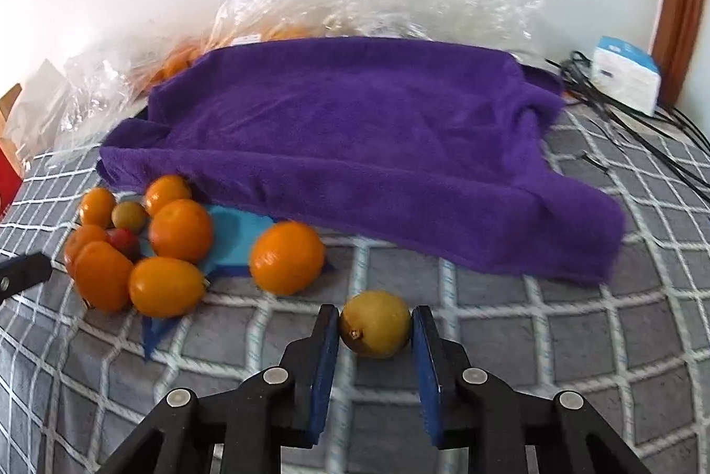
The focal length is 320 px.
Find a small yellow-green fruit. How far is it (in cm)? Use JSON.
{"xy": [375, 331], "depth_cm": 10.8}
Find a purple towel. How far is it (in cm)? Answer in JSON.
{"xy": [369, 138], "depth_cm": 21.5}
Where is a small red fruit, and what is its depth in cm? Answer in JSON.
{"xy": [125, 240], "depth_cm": 15.6}
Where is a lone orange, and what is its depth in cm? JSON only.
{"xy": [288, 257], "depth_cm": 13.7}
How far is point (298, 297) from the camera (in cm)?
14.8
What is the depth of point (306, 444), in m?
0.065
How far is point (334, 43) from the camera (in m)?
0.285
